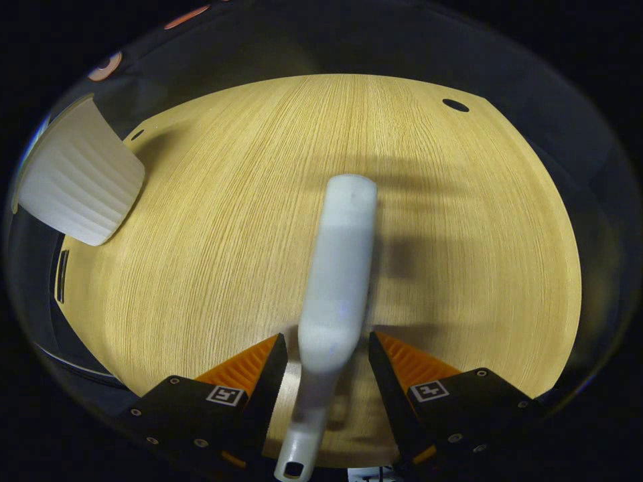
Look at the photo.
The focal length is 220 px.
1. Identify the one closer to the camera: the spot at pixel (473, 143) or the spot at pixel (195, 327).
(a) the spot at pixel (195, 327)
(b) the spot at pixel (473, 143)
a
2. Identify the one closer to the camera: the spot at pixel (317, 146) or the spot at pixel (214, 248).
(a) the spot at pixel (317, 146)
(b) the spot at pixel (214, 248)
b
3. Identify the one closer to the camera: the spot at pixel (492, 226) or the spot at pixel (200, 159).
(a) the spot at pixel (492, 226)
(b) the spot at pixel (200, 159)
a
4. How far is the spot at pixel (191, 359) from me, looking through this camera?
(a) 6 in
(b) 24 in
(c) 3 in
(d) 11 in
a
